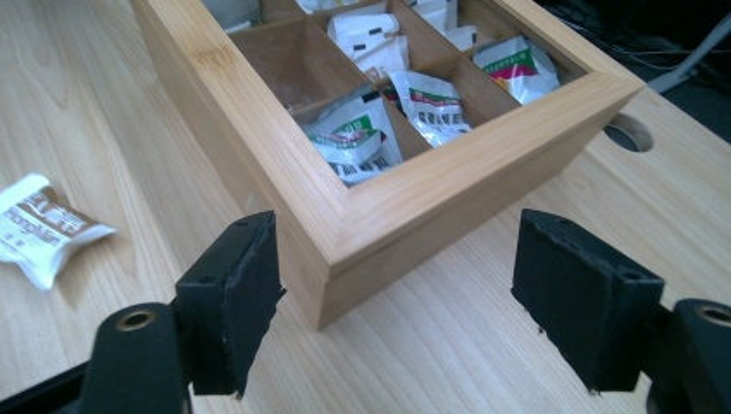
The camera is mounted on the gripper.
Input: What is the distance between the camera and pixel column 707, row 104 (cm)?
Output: 155.0 centimeters
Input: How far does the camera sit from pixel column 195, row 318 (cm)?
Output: 6.6 centimeters
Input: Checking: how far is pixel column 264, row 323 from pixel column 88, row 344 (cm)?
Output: 15.6 centimeters
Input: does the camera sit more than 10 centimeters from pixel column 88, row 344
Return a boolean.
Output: true
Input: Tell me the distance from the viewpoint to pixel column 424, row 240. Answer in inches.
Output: 7.6 inches
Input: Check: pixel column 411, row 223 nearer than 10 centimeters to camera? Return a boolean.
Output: false
